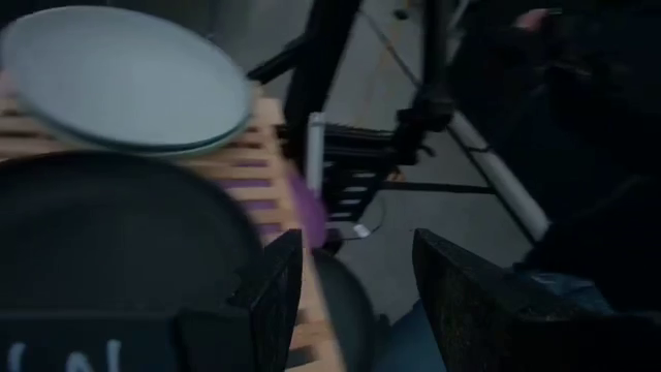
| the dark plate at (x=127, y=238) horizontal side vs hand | Left. |
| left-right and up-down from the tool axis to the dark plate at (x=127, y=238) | Left 15 centimeters, down 5 centimeters. |
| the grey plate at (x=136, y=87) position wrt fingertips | Left 18 centimeters, up 4 centimeters, forward 21 centimeters. |
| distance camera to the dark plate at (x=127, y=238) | 23 centimeters. |
